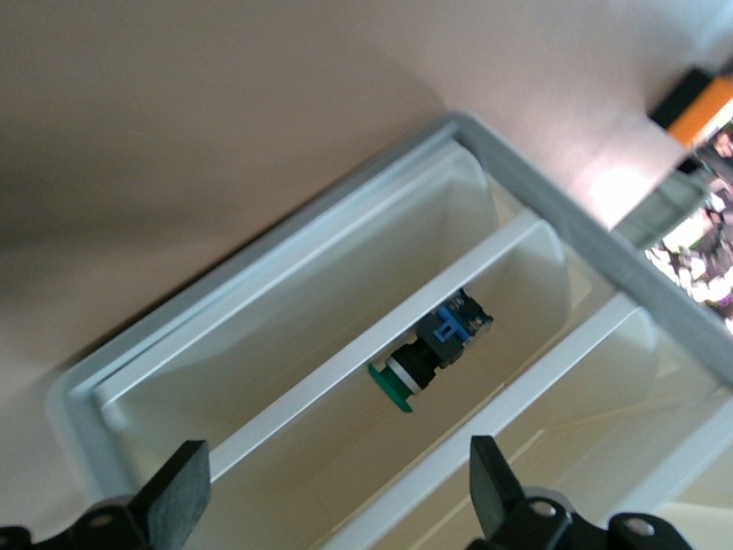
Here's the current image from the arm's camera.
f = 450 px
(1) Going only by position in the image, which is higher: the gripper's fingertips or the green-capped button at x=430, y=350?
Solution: The green-capped button at x=430, y=350
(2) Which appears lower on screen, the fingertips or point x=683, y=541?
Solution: Point x=683, y=541
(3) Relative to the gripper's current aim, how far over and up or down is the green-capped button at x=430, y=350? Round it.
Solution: Right: 0.05 m, up: 0.01 m
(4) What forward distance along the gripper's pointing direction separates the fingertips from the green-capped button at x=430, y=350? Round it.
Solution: 0.10 m
